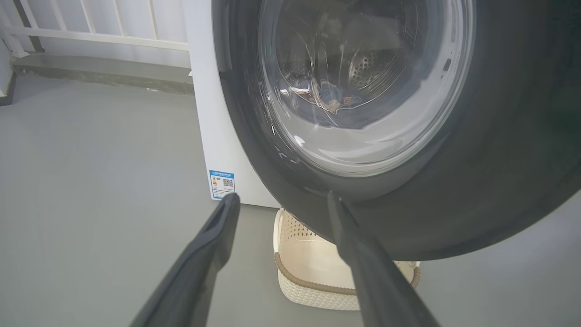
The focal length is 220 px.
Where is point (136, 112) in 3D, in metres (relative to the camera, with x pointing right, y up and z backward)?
(-0.658, 0.193, -0.925)

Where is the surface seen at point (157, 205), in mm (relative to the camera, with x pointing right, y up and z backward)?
(-364, -127, -594)

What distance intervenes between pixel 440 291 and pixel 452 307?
3.6 cm

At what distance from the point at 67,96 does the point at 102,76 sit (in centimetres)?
17.5

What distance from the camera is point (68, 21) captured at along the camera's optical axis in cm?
96.9

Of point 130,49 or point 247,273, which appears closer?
point 247,273

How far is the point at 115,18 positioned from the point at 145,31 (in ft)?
0.44

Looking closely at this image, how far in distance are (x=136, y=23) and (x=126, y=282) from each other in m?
1.11

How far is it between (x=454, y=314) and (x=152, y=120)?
113.3 cm

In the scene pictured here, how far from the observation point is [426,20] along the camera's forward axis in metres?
0.35

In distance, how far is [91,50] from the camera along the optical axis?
1086mm

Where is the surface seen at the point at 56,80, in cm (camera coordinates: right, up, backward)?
(-120.0, 40.0, -106.1)

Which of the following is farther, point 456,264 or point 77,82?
point 77,82

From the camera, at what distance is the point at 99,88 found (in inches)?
41.16

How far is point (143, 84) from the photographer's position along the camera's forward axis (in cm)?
107.0

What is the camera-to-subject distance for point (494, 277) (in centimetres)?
54.2

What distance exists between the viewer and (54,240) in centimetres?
47.8

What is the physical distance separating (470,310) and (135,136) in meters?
1.11

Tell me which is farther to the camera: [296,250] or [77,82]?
[77,82]

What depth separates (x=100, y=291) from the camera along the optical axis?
42.0cm

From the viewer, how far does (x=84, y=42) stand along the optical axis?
3.475 feet
